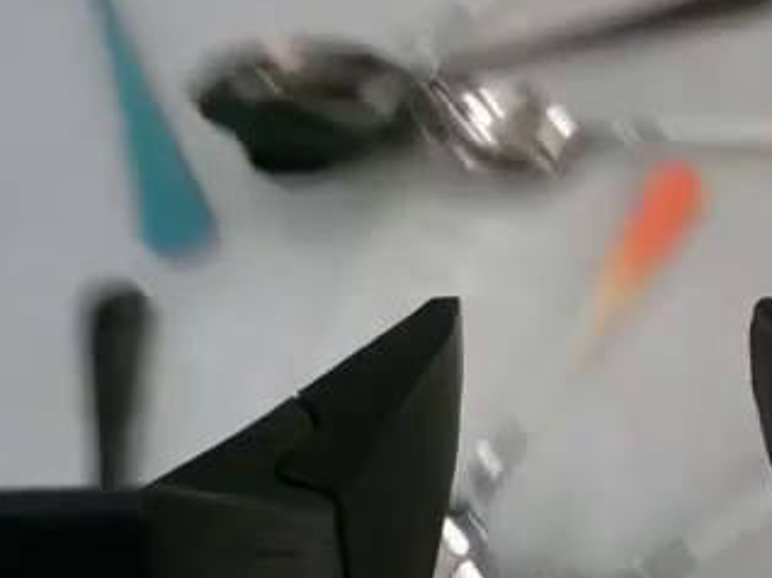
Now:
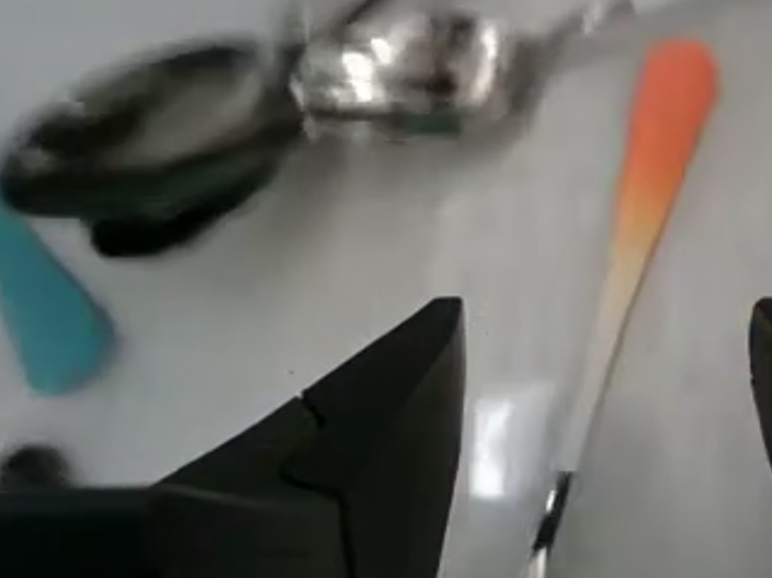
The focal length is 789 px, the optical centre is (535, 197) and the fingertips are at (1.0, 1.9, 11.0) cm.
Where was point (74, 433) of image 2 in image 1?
[168, 296]
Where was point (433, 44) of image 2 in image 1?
[513, 107]
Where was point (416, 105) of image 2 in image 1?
[497, 147]
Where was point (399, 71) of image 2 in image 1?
[493, 120]
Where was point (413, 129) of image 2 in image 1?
[488, 163]
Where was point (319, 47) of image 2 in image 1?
[443, 81]
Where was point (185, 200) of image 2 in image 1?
[308, 148]
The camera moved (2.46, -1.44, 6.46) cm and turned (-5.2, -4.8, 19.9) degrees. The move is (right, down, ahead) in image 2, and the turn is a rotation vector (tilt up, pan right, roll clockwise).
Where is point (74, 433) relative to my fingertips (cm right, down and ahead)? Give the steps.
In image 1: (168, 296)
Lens distortion: small
Corrected for the turn = (168, 296) rotated by (5.2, 4.8, -19.9) degrees = (289, 326)
Parallax in x = 289 - 74 = 215 px
Pixels from centre = 289 - 535 = -246 px
Depth = (focal length * move right - pixels from centre * move ahead) / parallax = (789 * 2.46 - (-246) * 6.46) / 215 = (1940.94 - (-1589.16)) / 215 = 3530.1 / 215 = 16.4 cm
Right of the camera ≈ -9.7 cm
Down from the camera ≈ 5.0 cm
Offset = (right, down, depth) - fingertips = (-9.7, 5.0, 16.4) - (1.0, 1.9, 11.0) = (-10.7, 3.1, 5.4) cm
Between the fingers? no
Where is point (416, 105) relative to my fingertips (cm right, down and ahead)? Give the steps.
In image 1: (497, 147)
Lens distortion: small
Corrected for the turn = (497, 147) rotated by (5.2, 4.8, -19.9) degrees = (535, 81)
Parallax in x = 535 - 416 = 119 px
Pixels from centre = 535 - 535 = 0 px
Depth = (focal length * move right - pixels from centre * move ahead) / parallax = (789 * 2.46 - 0 * 6.46) / 119 = (1940.94 - 0) / 119 = 1940.94 / 119 = 16.3 cm
Right of the camera = (x - centre x) * depth / focal length = (416 - 535) * 16.3 / 789 = -2.5 cm
Down from the camera = (y - centre y) * depth / focal length = (105 - 197) * 16.3 / 789 = -1.9 cm
Offset = (right, down, depth) - fingertips = (-2.5, -1.9, 16.3) - (1.0, 1.9, 11.0) = (-3.5, -3.8, 5.3) cm
Between the fingers? no
